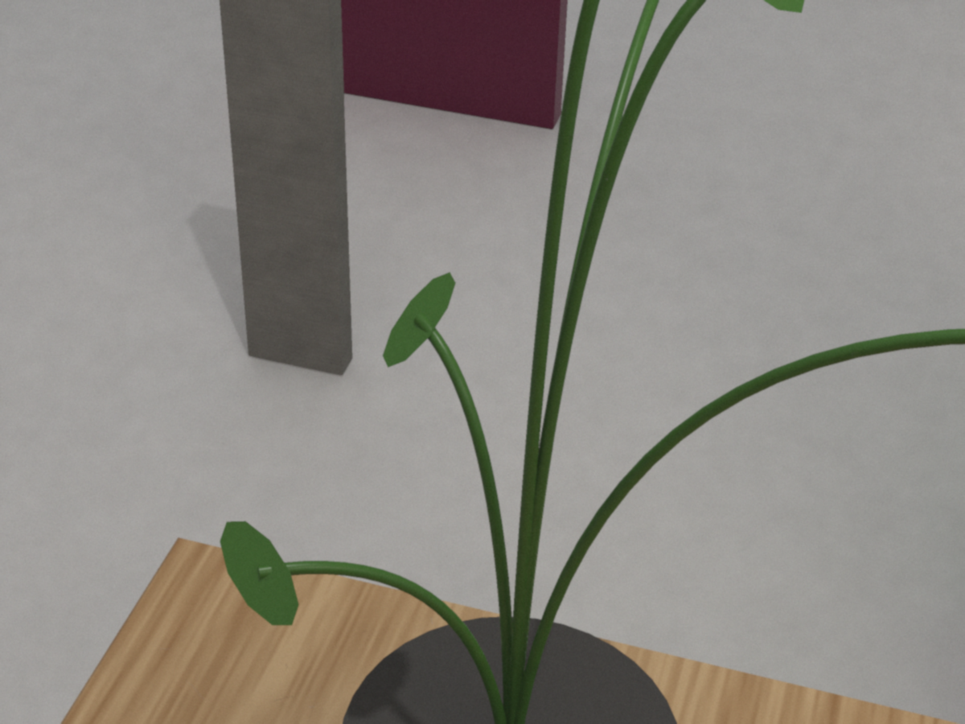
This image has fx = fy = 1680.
Tell me the depth offset from point <913, 343> to point <488, 624>. Use a full sentence.
Answer:
The depth offset of point <488, 624> relative to point <913, 343> is 19.0 centimeters.
Measured from the camera, is point <504, 707> farther than point <471, 386>? (Y/N)
Answer:
N
Find the distance between point <429, 327> and the camera. Tell me briefly.
Answer:
Point <429, 327> has a depth from the camera of 51.3 centimeters.
Could you estimate how far point <452, 372> is from the camera? Use a full sentence.
Answer:
The estimated depth of point <452, 372> from the camera is 50.8 centimeters.
Let me know the depth of point <788, 528>. Tell me briefly.
Answer:
The camera's distance to point <788, 528> comes out to 193.0 centimeters.
dist point <913, 343> to point <429, 327>? Tell me briefly.
Answer:
The distance from point <913, 343> to point <429, 327> is 15.5 centimeters.
